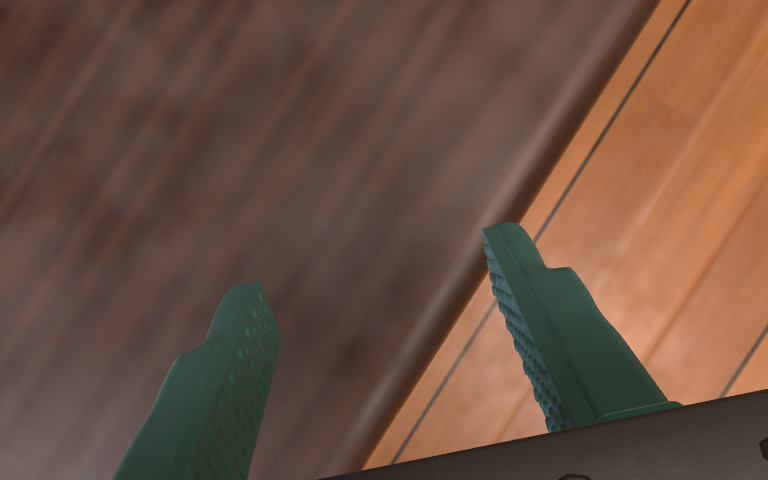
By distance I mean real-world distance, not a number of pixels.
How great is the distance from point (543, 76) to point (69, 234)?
219mm

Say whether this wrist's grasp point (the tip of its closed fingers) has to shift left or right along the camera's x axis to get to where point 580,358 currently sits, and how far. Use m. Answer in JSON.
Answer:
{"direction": "right", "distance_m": 0.034}

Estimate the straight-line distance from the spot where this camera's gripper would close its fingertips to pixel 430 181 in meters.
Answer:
0.082

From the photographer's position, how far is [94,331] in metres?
0.245

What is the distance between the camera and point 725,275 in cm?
91.5

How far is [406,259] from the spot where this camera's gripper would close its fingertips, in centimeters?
7.2

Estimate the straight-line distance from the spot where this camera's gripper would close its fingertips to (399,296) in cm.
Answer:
7.1

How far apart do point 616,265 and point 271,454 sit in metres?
0.848

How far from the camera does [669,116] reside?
0.945 m

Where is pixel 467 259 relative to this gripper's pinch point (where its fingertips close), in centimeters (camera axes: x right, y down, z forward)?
(3.5, -0.5, 6.8)

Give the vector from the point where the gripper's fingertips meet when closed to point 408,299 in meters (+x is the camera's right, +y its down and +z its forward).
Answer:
(0.012, 0.012, 0.069)

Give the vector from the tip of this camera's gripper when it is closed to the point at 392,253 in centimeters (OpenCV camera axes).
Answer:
(0.5, -0.7, 7.2)

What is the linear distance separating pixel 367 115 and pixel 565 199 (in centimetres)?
80.7

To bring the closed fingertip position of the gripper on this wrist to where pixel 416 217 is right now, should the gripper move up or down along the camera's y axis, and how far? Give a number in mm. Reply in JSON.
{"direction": "up", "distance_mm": 22}

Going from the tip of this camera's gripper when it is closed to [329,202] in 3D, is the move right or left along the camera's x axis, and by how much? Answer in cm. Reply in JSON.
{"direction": "left", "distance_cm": 2.1}

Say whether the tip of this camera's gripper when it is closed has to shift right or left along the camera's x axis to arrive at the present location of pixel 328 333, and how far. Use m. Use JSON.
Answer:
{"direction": "left", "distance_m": 0.021}

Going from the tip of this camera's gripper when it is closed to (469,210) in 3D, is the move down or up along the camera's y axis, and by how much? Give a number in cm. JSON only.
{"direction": "up", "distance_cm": 2.4}

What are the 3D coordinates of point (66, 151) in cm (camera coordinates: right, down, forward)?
(-14.7, -4.1, 25.3)

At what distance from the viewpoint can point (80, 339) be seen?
246 mm

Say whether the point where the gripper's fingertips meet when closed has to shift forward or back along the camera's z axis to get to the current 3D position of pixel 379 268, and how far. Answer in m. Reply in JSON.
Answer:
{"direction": "forward", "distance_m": 0.072}
